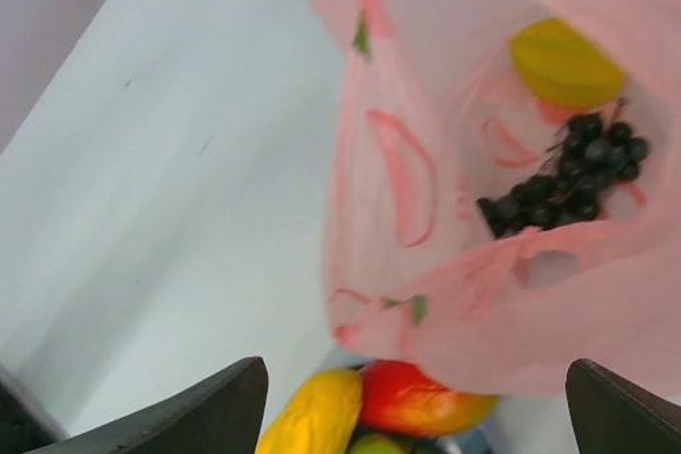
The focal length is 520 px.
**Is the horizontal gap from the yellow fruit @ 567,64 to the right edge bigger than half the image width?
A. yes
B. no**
B. no

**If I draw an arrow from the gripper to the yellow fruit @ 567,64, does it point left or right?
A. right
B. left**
A. right

